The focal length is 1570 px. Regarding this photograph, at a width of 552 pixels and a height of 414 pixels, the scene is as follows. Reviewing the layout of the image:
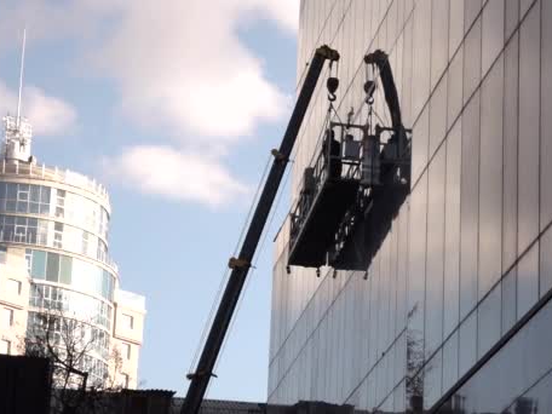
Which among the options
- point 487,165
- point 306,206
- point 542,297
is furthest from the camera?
point 306,206

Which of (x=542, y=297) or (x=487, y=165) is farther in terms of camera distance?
(x=487, y=165)

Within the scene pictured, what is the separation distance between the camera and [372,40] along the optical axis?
4578 cm

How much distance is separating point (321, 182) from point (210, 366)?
1051 centimetres

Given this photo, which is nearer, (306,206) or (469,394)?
(469,394)

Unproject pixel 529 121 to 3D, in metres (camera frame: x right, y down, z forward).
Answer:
(4.44, -1.49, 27.43)

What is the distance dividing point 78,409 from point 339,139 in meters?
32.7

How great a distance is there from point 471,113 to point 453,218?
232 centimetres

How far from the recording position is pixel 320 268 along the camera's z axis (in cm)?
4992

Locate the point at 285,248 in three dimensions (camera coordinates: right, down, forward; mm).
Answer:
(338, 1553, 58438)

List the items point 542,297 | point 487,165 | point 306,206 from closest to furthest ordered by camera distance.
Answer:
point 542,297
point 487,165
point 306,206

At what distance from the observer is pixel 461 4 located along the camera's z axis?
111 ft

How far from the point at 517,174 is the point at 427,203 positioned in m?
7.90

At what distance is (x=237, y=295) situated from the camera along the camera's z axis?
53334 mm

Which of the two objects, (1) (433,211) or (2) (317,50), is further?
(2) (317,50)

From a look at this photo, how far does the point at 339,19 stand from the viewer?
53.3 meters

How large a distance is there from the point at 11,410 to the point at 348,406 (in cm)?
941

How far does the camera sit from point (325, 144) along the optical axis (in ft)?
149

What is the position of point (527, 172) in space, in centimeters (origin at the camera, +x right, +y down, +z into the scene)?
(435, -60, 2713)

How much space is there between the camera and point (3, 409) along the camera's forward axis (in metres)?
44.2

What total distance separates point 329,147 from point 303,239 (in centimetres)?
532

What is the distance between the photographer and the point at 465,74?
32.8 meters

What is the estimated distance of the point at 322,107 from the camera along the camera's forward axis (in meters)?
53.6
